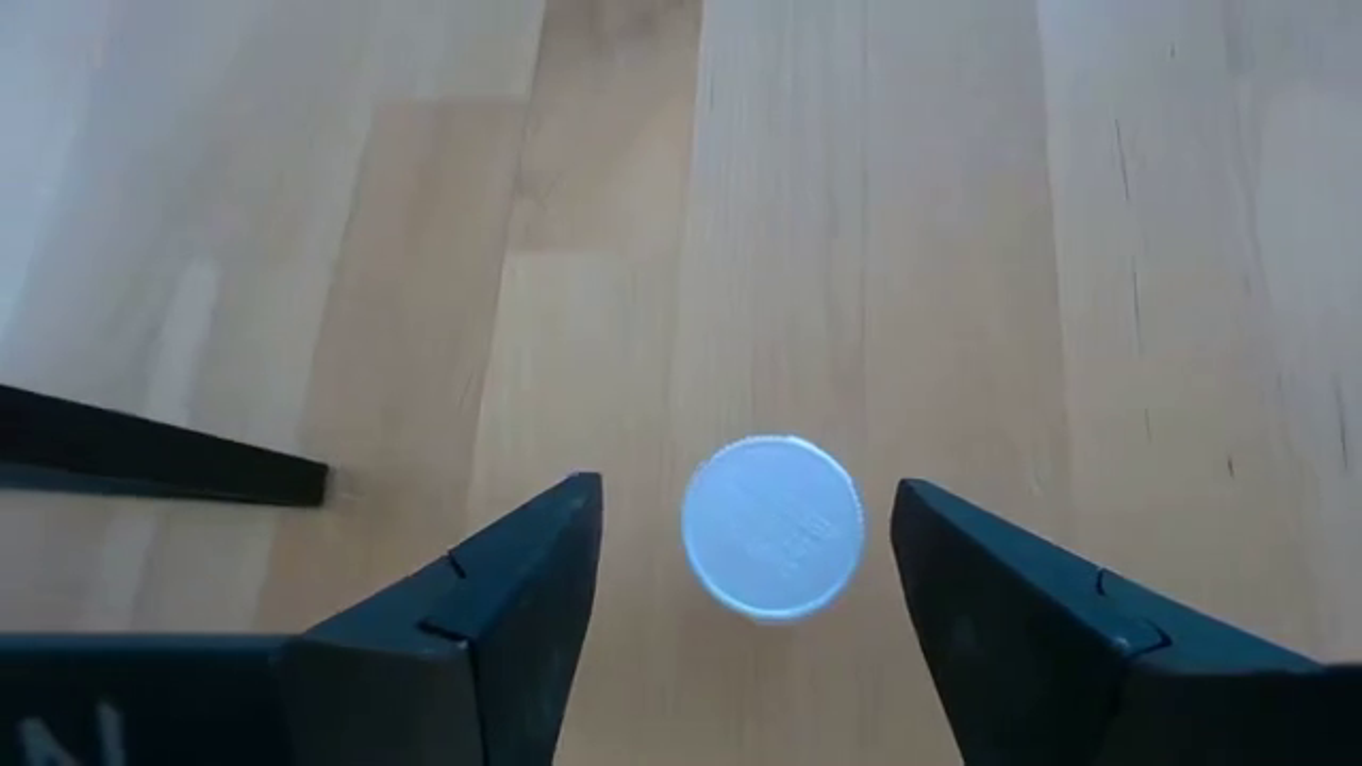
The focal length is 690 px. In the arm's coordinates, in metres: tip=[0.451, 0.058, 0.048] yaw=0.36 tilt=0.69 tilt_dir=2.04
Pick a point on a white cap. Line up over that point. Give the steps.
White cap: at (773, 520)
Spot straight below the gripper: (751, 509)
Gap right in the image ≈ 0.004 m
Gap up in the image ≈ -0.004 m
Image right, in the arm's axes = (cos(yaw), sin(yaw)) = (cos(0.36), sin(0.36)) = (0.936, 0.352)
Image up, in the arm's axes = (-sin(yaw), cos(yaw)) = (-0.352, 0.936)
Move = gap right × image right + gap up × image up = 0.004 × (0.936, 0.352) + (-0.004) × (-0.352, 0.936) = (0.005, -0.002) m
New position = tip + move = (0.451, 0.058) + (0.005, -0.002) = (0.456, 0.056) m
Distance to move = √(0.005² + (-0.002)²) = 0.005 m
Already lined up (within 0.02 m)? 0.005 < 0.02, so yes
